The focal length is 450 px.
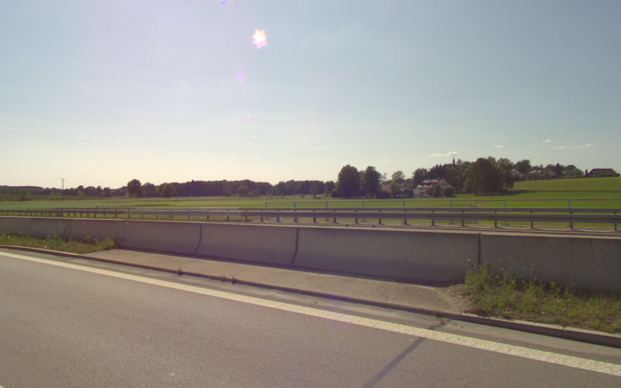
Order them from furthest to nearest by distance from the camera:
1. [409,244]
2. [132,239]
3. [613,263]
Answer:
1. [132,239]
2. [409,244]
3. [613,263]

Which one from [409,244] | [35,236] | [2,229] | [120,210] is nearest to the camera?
[409,244]

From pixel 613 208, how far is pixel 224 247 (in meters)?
14.7

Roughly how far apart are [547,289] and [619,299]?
0.75 metres

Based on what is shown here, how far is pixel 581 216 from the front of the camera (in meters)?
17.9

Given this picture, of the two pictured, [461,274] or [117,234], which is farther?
[117,234]

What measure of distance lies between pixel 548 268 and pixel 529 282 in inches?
15.0

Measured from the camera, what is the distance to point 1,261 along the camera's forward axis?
11344 mm

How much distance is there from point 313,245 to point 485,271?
126 inches

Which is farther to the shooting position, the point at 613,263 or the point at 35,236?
the point at 35,236

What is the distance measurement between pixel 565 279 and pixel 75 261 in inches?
422

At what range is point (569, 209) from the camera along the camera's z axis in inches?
719

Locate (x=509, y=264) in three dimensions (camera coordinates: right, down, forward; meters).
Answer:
(2.84, 0.99, 6.83)

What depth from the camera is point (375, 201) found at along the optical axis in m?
24.1

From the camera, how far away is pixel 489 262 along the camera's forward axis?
7064 millimetres

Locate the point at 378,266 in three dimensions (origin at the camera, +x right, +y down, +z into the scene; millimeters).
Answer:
(1168, 1220, 7977)

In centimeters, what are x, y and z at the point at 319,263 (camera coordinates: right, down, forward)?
(15, 130, 866)

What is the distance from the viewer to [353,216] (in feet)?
77.1

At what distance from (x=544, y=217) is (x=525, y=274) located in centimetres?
1341

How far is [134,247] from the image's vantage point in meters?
12.3

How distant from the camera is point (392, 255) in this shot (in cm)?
798

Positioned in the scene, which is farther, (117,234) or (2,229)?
(2,229)

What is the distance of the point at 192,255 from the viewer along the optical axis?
10770mm
